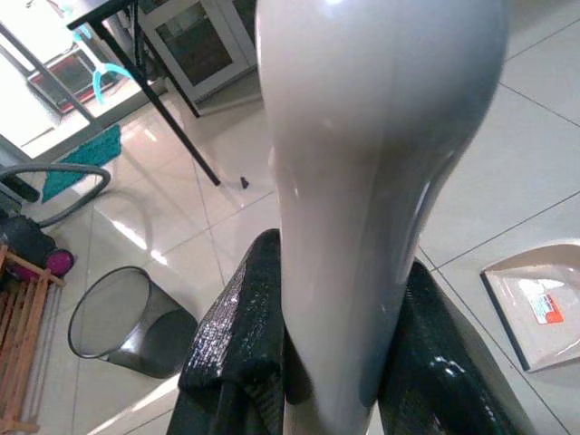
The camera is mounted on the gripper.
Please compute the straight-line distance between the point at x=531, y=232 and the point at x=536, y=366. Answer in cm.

Approx. 30.8 centimeters

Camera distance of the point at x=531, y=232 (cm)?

Approx. 87.3 centimeters

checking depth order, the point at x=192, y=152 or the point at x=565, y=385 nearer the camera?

The point at x=565, y=385

